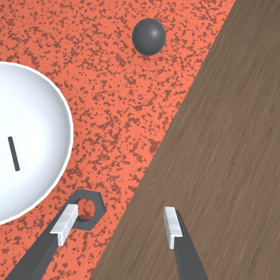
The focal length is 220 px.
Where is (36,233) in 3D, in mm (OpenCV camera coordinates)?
(-113, 102, 236)

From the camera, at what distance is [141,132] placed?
265mm

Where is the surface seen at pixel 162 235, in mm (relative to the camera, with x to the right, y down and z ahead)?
(88, 380, 857)

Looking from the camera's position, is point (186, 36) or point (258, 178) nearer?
point (186, 36)

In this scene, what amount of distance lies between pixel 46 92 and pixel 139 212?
0.725 m

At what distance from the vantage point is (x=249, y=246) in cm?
85.7

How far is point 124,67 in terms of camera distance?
0.284m

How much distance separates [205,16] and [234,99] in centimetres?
77.4

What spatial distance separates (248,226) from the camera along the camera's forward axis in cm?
87.4

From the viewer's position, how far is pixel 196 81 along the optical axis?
1.013m

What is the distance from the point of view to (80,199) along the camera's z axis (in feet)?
0.798

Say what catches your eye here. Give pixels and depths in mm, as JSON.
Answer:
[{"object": "nut", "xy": [98, 208], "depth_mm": 224}, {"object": "ball", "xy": [148, 36], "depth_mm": 250}]

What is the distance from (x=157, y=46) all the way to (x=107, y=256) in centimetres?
81.9

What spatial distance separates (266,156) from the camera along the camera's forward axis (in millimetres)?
942

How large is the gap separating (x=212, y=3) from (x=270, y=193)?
0.853m

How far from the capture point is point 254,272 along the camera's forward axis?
2.746 feet

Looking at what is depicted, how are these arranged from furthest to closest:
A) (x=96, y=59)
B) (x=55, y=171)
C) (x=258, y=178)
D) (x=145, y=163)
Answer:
1. (x=258, y=178)
2. (x=96, y=59)
3. (x=145, y=163)
4. (x=55, y=171)

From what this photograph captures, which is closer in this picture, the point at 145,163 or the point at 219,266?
the point at 145,163
